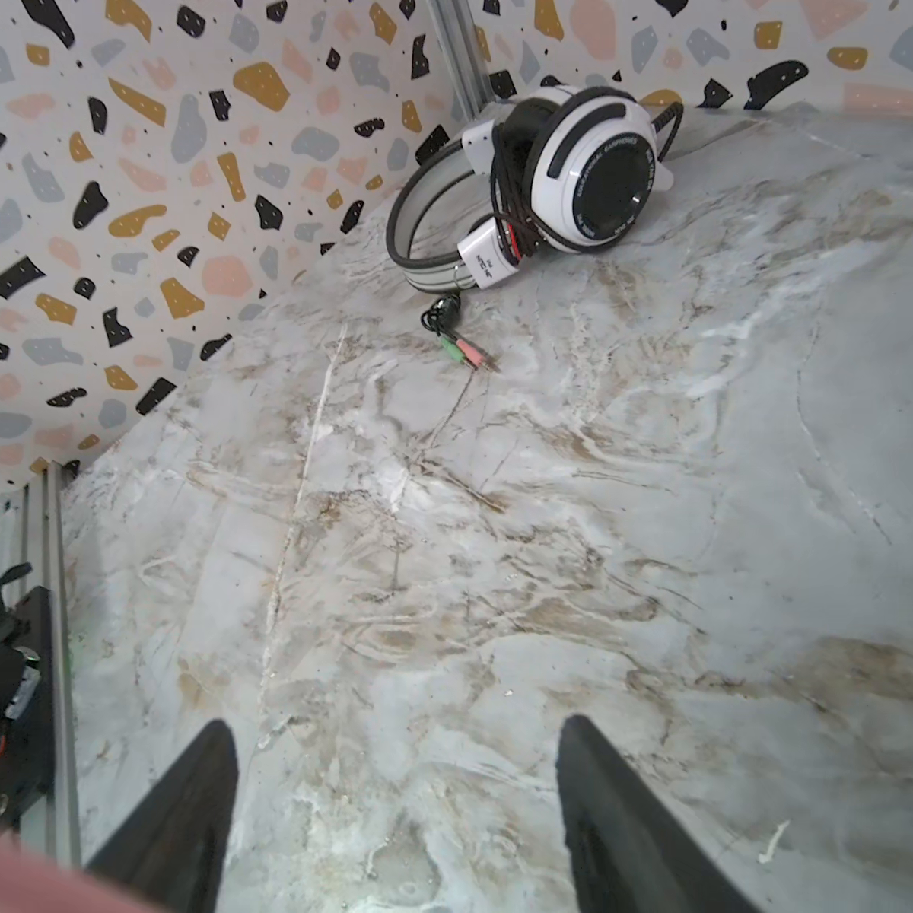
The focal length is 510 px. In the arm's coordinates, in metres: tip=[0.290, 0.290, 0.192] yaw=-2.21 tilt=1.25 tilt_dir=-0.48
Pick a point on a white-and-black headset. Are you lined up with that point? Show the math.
White-and-black headset: at (573, 157)
Spot straight below the gripper: (572, 859)
Offset right in the picture ≈ 0.102 m
Offset up in the picture ≈ 0.350 m
Picture right, in the arm's axes = (cos(yaw), sin(yaw)) = (cos(-2.21), sin(-2.21)) = (-0.597, -0.803)
Picture up, in the arm's axes = (-sin(yaw), cos(yaw)) = (0.803, -0.597)
Move = offset right × picture right + offset up × picture up = 0.102 × (-0.597, -0.803) + 0.350 × (0.803, -0.597) = (0.220, -0.291) m
Target = tip + move = (0.290, 0.290) + (0.220, -0.291) = (0.510, -0.001) m
Length of the move = √(0.220² + (-0.291)²) = 0.365 m
Lined up (within 0.02 m)? 0.365 ≥ 0.02, so no
